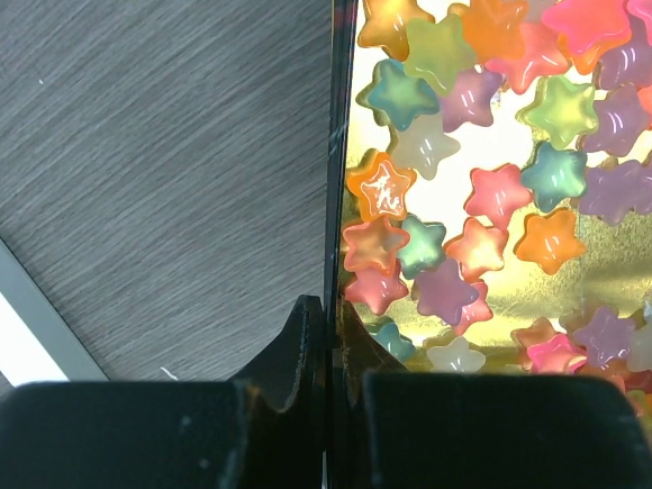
Operator: How long would a straight line from the surface at (290, 90) to the surface at (406, 25) be in cm? Use a full sentence.
Robot: Taking depth into account, the surface at (290, 90) and the surface at (406, 25) are 5.9 cm apart.
Operator: How much distance separates the camera from the surface at (406, 25) in cm? Use a full sentence.
Robot: The z-distance from the camera to the surface at (406, 25) is 13.6 cm.
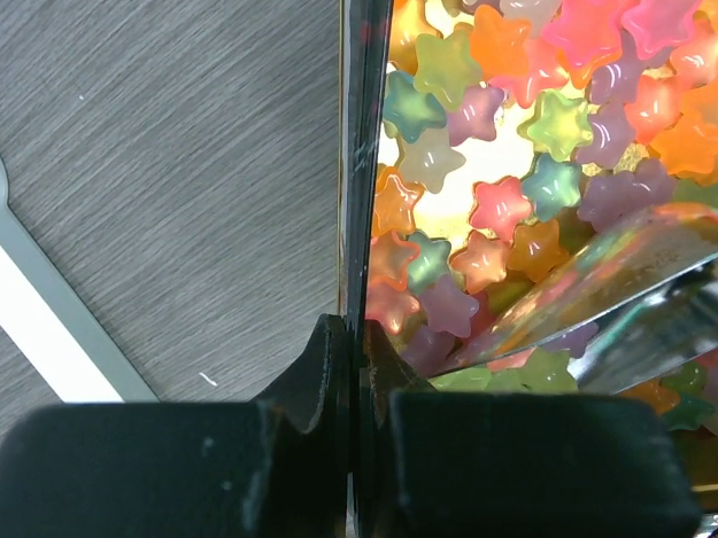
Operator: How long would a straight line from the surface at (468, 375) to the surface at (512, 23) be in cm? Use a full sentence.
Robot: Taking depth into account, the surface at (468, 375) and the surface at (512, 23) are 11.6 cm apart.
Operator: How much distance separates the camera from the surface at (484, 228) in cm? Use a full sentence.
Robot: The z-distance from the camera to the surface at (484, 228) is 15.4 cm.
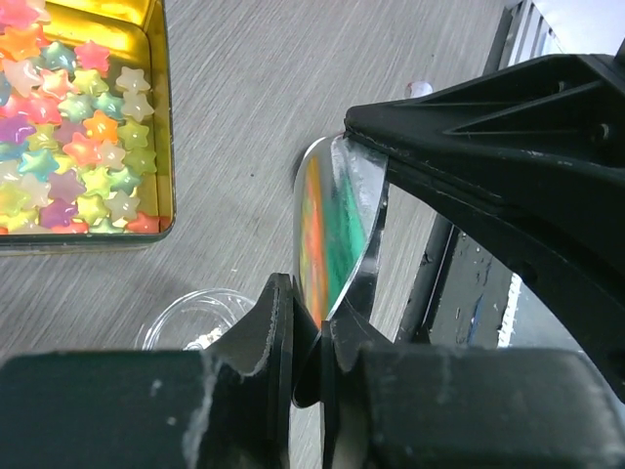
Operator: How long would a straight line from the surface at (208, 269) to the surface at (431, 44) be in cm? Use a full sentence.
Robot: Taking depth into account, the surface at (208, 269) and the surface at (431, 44) are 40.5 cm apart.
Operator: How much distance separates the camera from the surface at (208, 269) in cm? Use a full sentence.
Robot: The z-distance from the camera to the surface at (208, 269) is 28.7 cm.
